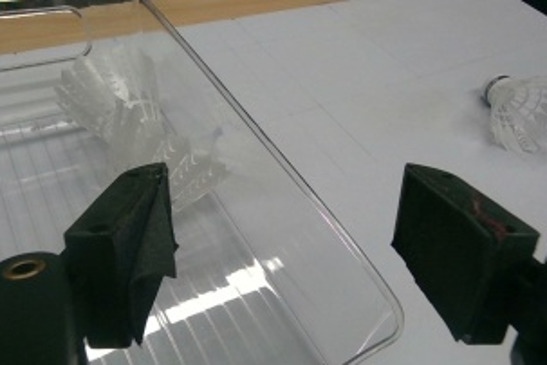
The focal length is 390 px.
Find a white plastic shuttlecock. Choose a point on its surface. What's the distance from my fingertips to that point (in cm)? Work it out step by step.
Where the fingertips would meet: at (283, 200), depth ~ 10.8 cm
White plastic shuttlecock: at (535, 103), depth ~ 31.6 cm
Ahead = object depth - fingertip depth = 31.6 - 10.8 = 20.8 cm
Right of the fingertips ~ 21.4 cm
Down from the fingertips ~ -8.7 cm
Total distance = sqrt(ahead**2 + right**2 + down**2) = sqrt(20.8**2 + 21.4**2 + (-8.7)**2) = 31.1 cm
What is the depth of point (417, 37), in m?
0.424
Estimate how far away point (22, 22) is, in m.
0.345
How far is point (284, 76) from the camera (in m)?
0.342
